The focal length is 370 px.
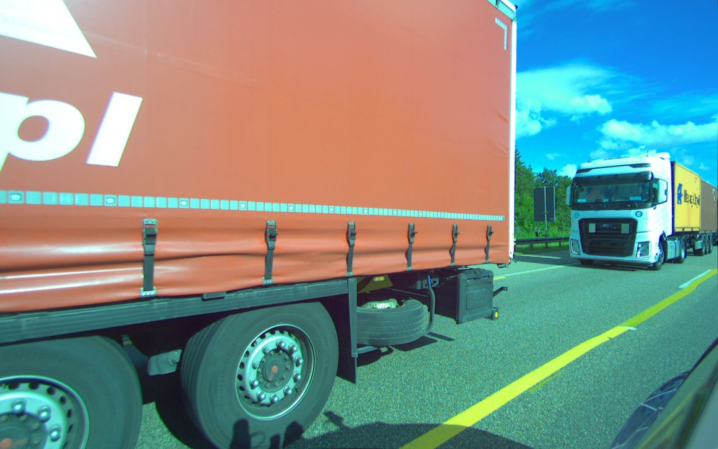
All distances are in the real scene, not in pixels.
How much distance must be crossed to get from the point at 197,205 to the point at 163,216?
0.43 meters

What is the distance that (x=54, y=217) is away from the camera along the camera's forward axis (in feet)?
6.33

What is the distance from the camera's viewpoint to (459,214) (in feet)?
11.7

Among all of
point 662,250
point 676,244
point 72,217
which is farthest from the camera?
point 676,244

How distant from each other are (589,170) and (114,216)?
14989mm

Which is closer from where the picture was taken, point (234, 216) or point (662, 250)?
point (234, 216)

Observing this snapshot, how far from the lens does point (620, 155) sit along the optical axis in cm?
1304

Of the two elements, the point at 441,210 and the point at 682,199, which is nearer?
the point at 441,210

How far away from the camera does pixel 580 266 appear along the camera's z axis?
42.7 feet

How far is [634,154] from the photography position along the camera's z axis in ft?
44.9

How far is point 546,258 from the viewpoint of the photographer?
611 inches

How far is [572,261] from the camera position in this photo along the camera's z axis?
1442 cm

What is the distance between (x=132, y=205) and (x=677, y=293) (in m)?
10.1

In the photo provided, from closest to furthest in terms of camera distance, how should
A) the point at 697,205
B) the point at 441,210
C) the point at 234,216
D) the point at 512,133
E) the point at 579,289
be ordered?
1. the point at 234,216
2. the point at 441,210
3. the point at 512,133
4. the point at 579,289
5. the point at 697,205

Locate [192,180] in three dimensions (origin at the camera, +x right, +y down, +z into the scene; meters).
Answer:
(-1.02, -0.24, 2.34)

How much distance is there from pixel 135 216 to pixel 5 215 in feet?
1.81

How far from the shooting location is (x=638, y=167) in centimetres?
1222

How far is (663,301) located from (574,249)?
6647 millimetres

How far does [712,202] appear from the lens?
1920 cm

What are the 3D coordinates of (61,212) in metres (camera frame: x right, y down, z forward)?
(-1.48, -0.04, 1.88)

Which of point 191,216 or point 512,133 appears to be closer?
point 191,216

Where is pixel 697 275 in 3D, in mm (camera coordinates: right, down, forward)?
(9947, 1550, 10765)

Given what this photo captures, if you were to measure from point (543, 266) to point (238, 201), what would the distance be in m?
13.1
